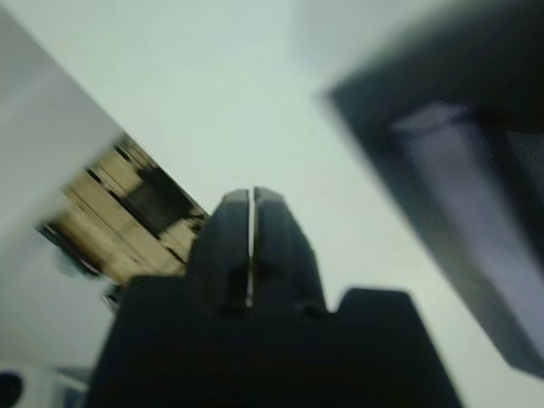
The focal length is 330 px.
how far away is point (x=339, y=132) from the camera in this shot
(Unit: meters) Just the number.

0.133

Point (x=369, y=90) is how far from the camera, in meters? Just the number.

0.108

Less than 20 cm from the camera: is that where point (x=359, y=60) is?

yes

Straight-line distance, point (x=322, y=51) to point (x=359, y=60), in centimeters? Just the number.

1.5

